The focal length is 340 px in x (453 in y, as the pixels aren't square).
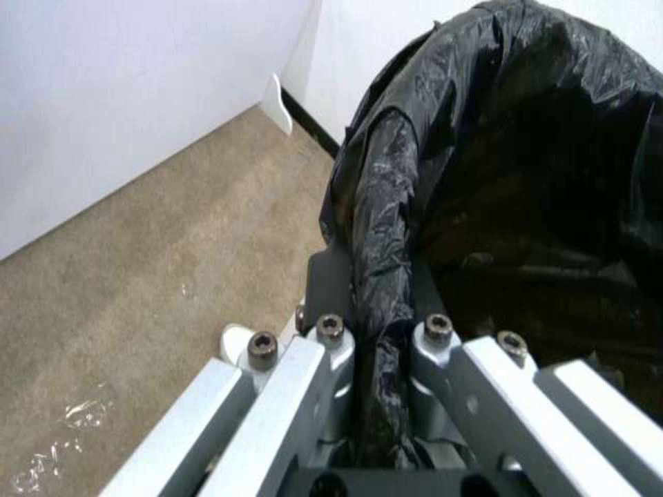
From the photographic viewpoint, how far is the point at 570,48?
153mm

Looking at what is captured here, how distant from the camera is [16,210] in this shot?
48.1 centimetres

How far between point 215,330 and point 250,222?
0.271m

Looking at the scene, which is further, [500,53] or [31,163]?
[31,163]

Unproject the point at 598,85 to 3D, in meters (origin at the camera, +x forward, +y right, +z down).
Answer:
(0.157, 0.126, -0.057)

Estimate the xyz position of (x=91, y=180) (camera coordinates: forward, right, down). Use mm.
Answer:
(594, -428, -88)

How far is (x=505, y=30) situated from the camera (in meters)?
0.149

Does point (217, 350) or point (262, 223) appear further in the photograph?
point (262, 223)

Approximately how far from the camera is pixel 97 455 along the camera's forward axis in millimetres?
469

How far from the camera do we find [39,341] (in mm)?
495

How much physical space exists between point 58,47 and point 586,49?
0.523m

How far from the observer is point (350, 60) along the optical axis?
1160 millimetres

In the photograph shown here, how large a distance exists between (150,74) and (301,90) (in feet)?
2.379

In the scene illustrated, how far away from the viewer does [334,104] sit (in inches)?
48.49

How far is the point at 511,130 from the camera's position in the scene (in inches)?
6.74

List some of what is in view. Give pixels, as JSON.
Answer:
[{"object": "black bag", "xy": [525, 172]}]

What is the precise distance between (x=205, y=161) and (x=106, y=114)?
1.163 feet

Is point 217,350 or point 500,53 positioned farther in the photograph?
point 217,350
